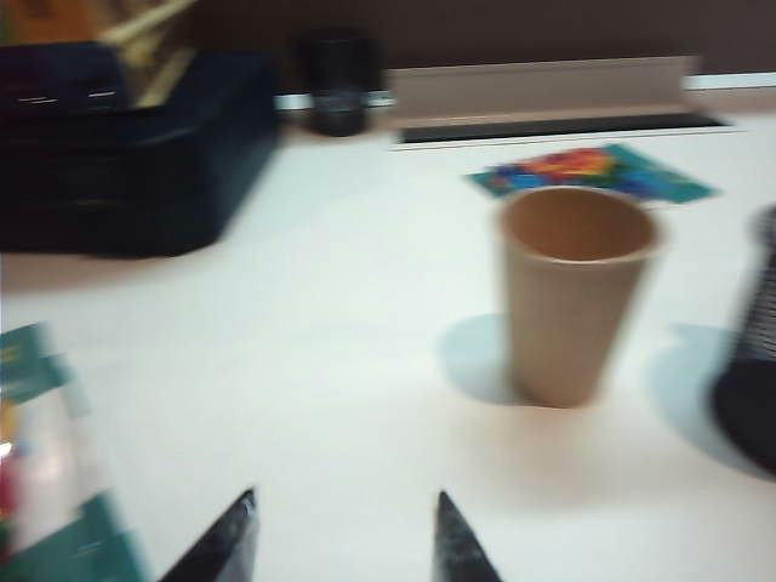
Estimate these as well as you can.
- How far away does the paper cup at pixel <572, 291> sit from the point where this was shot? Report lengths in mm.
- 230 millimetres
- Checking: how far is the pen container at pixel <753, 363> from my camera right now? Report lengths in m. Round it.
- 0.24 metres
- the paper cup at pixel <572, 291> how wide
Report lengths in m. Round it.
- 0.06 metres
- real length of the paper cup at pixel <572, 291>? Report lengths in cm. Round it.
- 11 centimetres
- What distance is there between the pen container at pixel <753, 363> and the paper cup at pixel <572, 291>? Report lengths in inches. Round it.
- 4 inches
